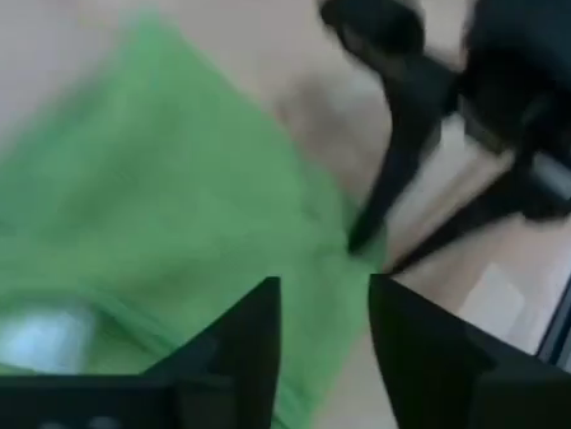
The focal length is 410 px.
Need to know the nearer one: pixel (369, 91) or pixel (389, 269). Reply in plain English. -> Closer: pixel (389, 269)
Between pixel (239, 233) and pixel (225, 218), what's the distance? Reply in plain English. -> Roughly 0.9 centimeters in a straight line.
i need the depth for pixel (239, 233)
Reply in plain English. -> About 18.4 centimeters.
